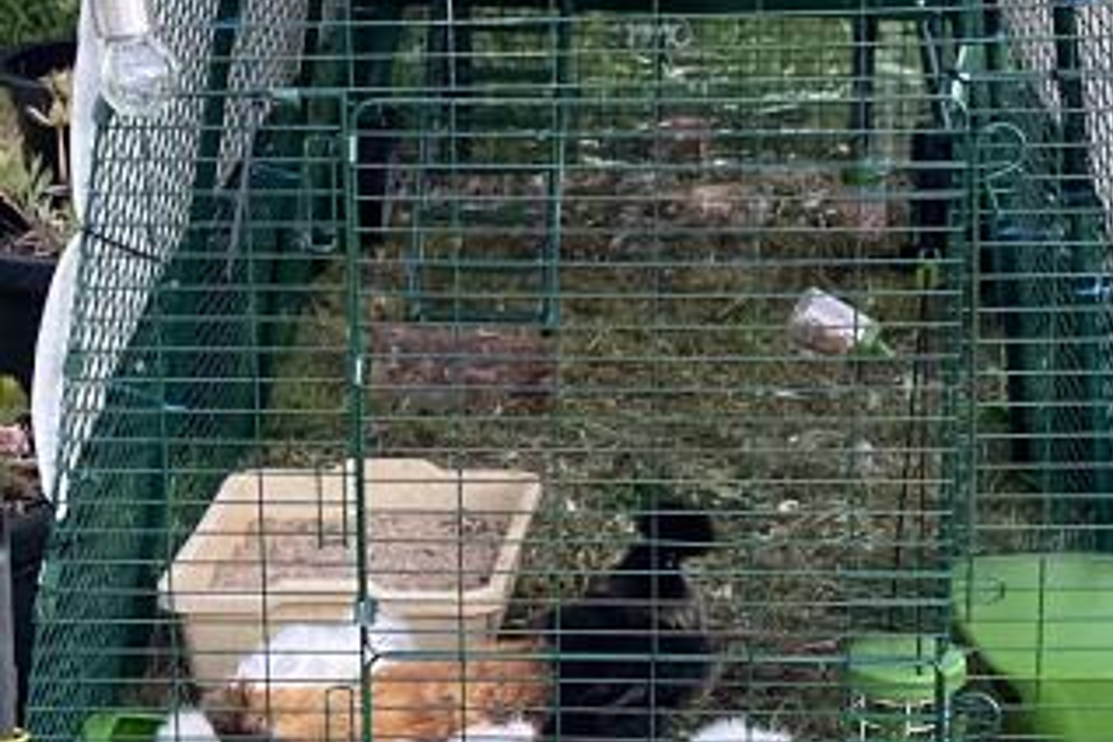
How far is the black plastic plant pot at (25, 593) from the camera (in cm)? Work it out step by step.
Endpoints: (24, 504), (24, 719)
Actual size ~ 30.0 cm
Apparent size = 719 - 504 = 215 px
Focal length ~ 2510 px
Distance = focal length * actual size / apparent size = 2510 * 30.0 / 215 = 350.2 cm
